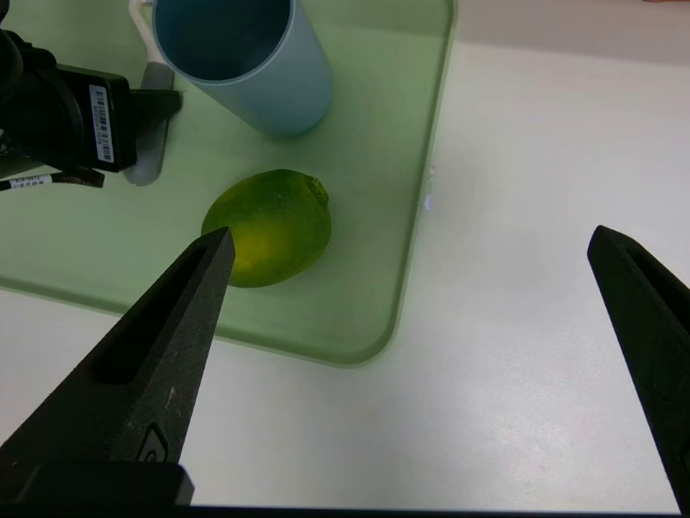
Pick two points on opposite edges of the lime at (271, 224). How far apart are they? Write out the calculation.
Physical size ≈ 6.2 cm
Edge pixels: (247, 179), (297, 273)
Size in the image = √((297 − 247)² + (273 − 179)²) = 106 px
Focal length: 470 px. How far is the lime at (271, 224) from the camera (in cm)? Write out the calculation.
Depth = focal length × physical size ÷ size in the image = 470 × 6.2 ÷ 106 = 27.5 cm
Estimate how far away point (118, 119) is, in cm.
26.9
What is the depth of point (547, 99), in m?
0.30
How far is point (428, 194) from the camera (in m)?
0.31
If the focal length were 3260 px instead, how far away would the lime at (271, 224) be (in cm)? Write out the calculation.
Depth = focal length × physical size ÷ size in the image = 3260 × 6.2 ÷ 106 = 190.7 cm
